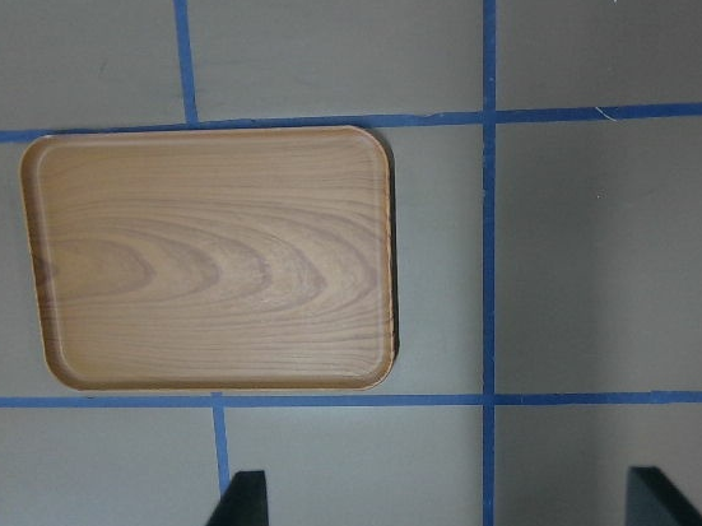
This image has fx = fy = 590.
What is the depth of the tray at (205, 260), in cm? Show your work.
Actual size ≈ 31.2 cm
Opposite edges: (33, 266), (391, 256)
Size in pixels = sqrt((391 - 33)^2 + (266 - 256)^2) = 358 px
Distance from the camera = focal length * actual size / size in pixels = 590 * 31.2 / 358 = 51.4 cm
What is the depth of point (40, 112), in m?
0.49
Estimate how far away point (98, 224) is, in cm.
50.5
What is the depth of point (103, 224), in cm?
50.5
